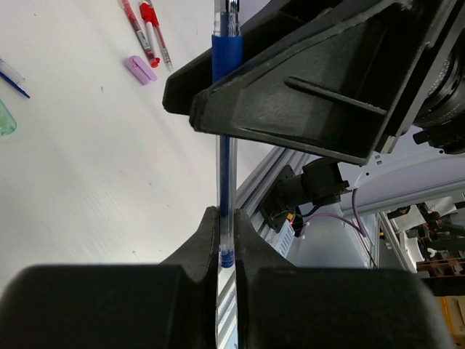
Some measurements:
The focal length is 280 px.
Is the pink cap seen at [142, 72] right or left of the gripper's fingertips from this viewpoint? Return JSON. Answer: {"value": "left"}
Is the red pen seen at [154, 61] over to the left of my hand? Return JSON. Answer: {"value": true}
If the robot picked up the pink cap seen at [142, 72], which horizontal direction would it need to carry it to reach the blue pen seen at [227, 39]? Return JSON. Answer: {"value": "right"}
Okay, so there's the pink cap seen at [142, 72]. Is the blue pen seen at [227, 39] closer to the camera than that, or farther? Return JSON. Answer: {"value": "closer"}
